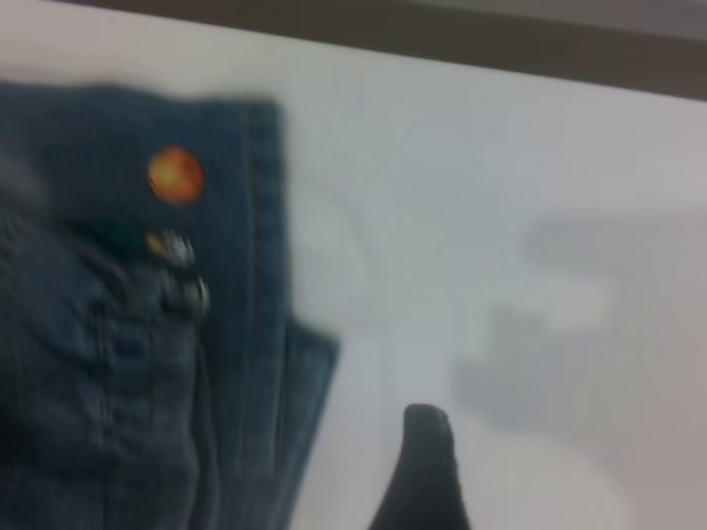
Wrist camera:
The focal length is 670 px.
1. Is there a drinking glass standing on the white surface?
No, there is not.
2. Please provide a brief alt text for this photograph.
A blurry view of dark blue denim with metal buttons lying on a white surface.
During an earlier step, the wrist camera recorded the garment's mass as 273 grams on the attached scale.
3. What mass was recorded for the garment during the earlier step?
273 grams
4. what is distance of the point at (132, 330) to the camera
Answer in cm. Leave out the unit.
35.6
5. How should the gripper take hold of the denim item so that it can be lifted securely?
Pinch a thick fabric edge firmly.
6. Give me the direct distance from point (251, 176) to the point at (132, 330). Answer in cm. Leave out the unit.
10.7
